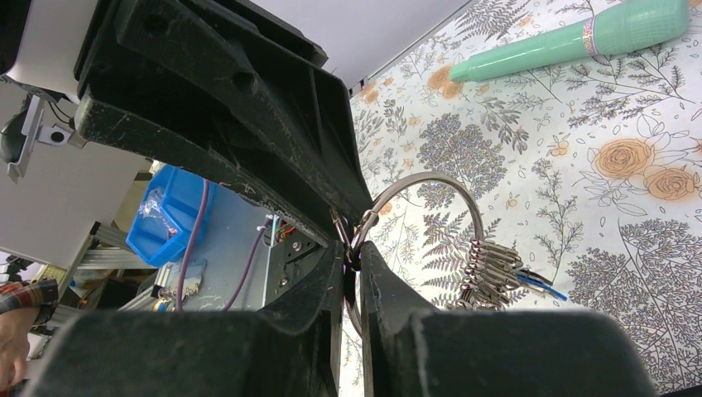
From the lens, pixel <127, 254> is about 2376 millimeters away.
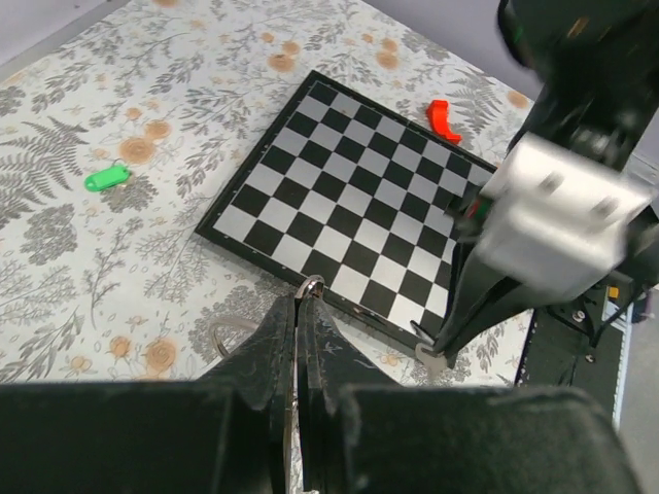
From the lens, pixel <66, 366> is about 392 millimeters away.
